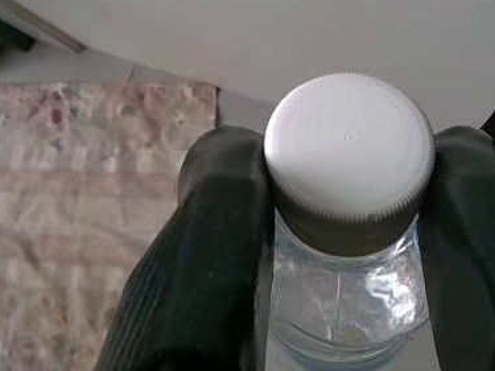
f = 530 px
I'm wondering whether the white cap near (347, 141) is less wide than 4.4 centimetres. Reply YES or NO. YES
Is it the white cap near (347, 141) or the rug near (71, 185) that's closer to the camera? Closer: the white cap
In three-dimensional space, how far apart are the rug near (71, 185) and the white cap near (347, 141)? 32.2 inches
